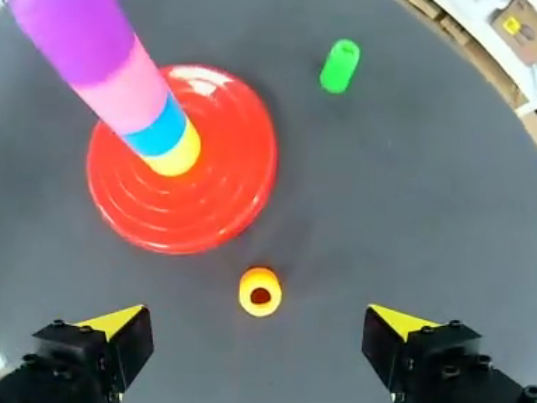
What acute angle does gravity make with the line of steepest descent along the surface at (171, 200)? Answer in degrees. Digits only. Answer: 87
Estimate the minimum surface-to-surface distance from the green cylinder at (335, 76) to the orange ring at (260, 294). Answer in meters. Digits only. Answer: 0.172
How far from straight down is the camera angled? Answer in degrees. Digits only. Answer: 9
